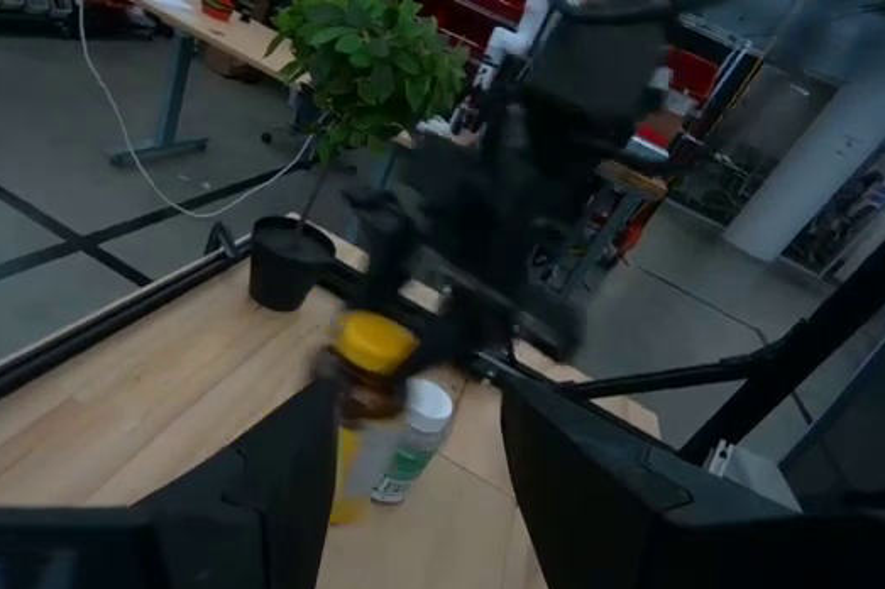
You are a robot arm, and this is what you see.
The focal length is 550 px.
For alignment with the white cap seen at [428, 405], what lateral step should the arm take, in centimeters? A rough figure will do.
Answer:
right: 4 centimeters
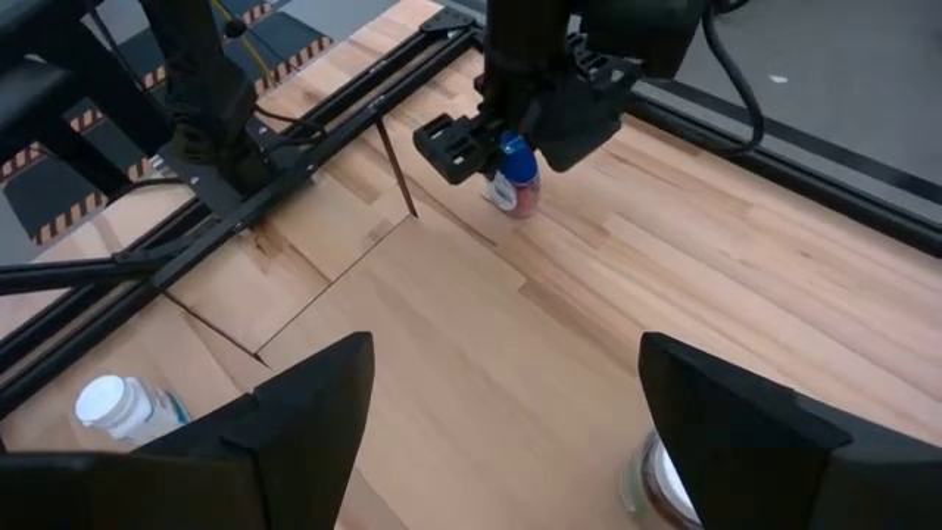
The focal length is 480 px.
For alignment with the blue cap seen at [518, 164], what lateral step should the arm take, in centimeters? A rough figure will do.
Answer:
right: 4 centimeters
